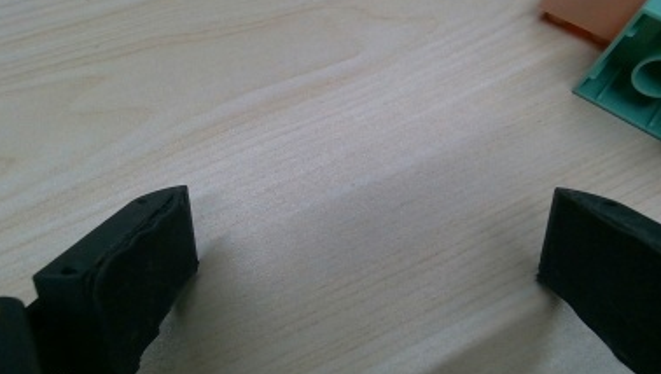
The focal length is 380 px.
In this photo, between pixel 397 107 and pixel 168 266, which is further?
pixel 397 107

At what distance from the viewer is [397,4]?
143 mm

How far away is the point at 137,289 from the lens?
68 millimetres

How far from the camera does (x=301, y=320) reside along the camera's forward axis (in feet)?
0.310

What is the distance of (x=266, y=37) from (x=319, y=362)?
0.354 ft

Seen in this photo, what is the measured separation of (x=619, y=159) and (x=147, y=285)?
0.428 feet

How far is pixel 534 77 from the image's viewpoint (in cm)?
12.6

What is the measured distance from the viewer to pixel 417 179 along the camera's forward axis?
0.362 ft

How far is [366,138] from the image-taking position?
11.7cm

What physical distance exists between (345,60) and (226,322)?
9.1cm

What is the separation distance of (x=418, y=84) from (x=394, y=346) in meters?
0.081

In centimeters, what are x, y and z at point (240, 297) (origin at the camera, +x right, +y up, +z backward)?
(-2.3, -2.8, -9.7)

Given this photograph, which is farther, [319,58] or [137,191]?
[319,58]

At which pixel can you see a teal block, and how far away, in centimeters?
(654,72), 10.8 centimeters

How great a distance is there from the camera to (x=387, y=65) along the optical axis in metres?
0.129

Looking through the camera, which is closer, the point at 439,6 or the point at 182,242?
the point at 182,242

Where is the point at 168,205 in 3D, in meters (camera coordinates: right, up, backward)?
(-0.034, -0.004, -0.080)

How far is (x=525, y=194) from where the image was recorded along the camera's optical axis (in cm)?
10.8
